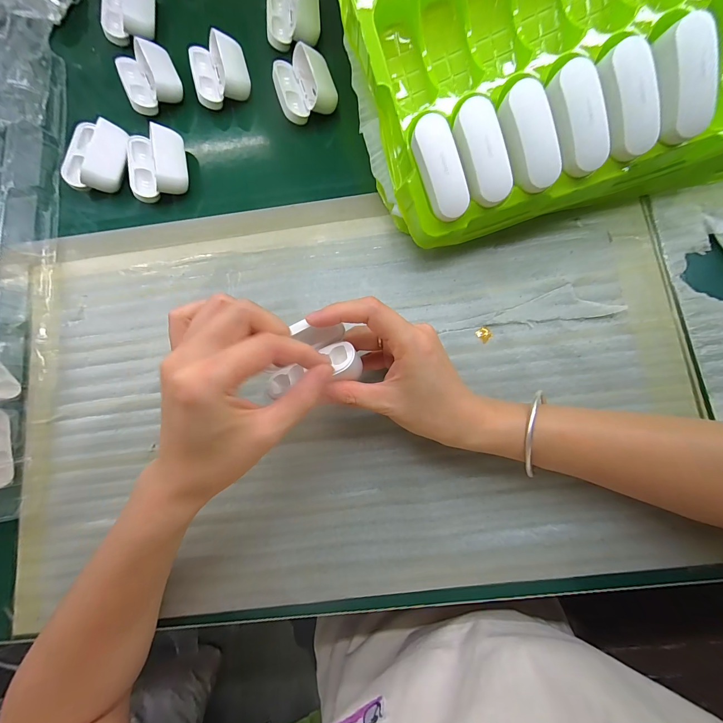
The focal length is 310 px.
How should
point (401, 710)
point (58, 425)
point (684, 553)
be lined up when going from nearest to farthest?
point (401, 710) → point (684, 553) → point (58, 425)

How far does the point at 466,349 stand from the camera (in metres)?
0.258

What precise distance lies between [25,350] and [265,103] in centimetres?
33.4

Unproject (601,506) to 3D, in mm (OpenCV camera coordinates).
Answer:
(179, 108, 235)

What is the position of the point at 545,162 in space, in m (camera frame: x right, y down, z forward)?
(0.121, -0.131, 0.208)

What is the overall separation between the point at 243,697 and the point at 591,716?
115.8 cm

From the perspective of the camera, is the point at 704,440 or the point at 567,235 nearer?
the point at 704,440

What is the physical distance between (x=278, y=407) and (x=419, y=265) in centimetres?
17.9

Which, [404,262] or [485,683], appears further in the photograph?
[404,262]

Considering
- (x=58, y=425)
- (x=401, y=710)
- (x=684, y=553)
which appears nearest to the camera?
(x=401, y=710)

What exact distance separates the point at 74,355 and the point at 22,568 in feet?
0.574

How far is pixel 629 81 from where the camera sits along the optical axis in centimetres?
19.4

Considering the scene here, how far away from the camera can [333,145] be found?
0.320m

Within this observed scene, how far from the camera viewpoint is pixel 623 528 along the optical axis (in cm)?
23.2

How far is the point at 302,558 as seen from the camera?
0.795ft

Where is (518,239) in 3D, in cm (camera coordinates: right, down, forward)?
(13.5, -10.5, 27.1)

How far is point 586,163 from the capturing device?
20.9 centimetres

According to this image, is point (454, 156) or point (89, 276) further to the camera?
point (89, 276)

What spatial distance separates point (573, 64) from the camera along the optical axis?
0.633 ft

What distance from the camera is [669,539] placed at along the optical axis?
0.759 ft

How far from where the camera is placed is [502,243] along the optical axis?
272 millimetres

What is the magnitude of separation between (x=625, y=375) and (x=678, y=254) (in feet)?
0.375

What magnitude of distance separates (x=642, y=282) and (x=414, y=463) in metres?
0.239
